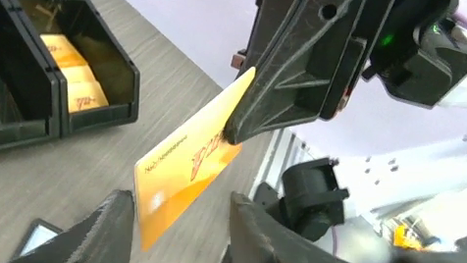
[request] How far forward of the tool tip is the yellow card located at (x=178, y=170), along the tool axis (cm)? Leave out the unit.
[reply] 1.5
